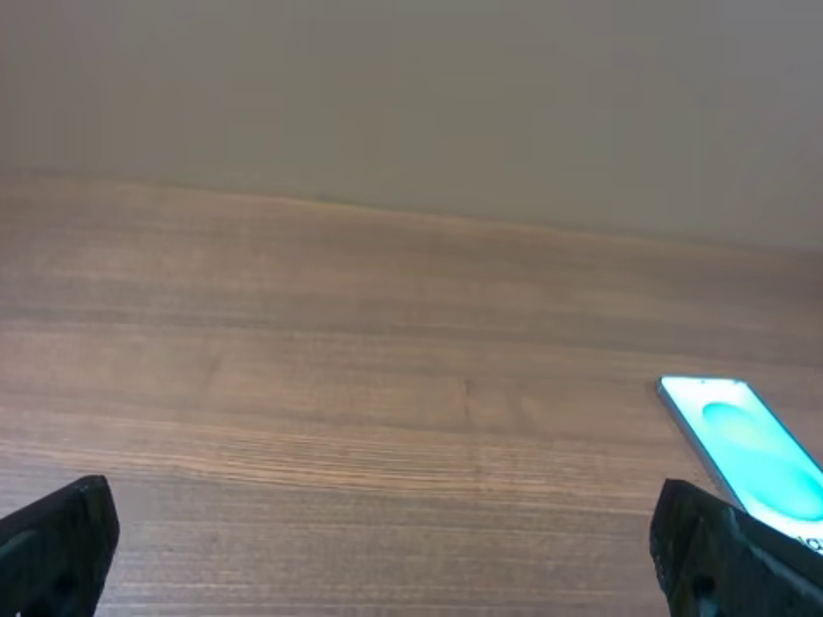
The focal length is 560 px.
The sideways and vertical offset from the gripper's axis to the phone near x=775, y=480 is 22.2 centimetres right and 15.7 centimetres down.
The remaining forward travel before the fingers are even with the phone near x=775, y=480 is 17.3 centimetres.
